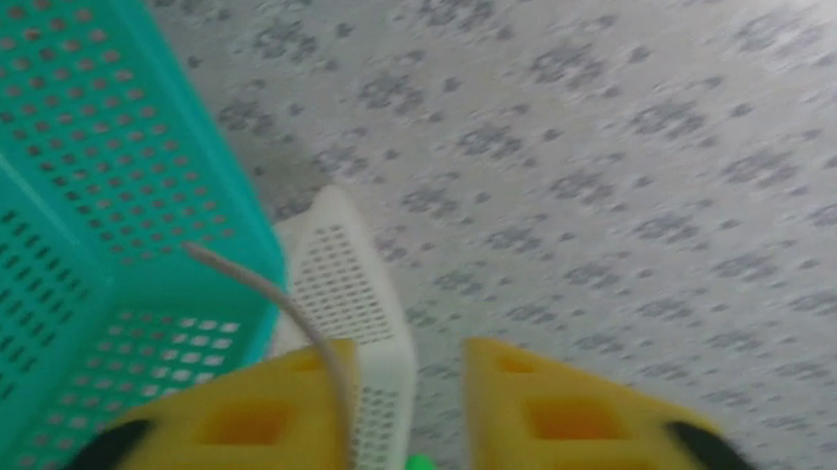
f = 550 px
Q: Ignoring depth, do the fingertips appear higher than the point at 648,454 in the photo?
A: Yes.
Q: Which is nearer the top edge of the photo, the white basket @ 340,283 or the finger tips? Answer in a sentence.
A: The white basket @ 340,283 is nearer the top of the photo than the finger tips.
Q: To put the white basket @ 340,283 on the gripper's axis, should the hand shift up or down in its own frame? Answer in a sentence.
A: It's down.
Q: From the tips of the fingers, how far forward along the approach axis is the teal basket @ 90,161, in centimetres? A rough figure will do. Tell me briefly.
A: Roughly 19cm.
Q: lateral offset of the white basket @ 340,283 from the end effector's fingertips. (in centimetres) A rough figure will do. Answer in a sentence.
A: I'd say 6cm to the left.
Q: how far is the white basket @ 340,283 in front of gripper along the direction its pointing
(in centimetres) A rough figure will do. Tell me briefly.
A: 33cm along the approach axis.
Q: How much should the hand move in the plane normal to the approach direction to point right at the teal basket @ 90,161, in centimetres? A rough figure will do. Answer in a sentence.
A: It's 17cm to the left and 5cm down.
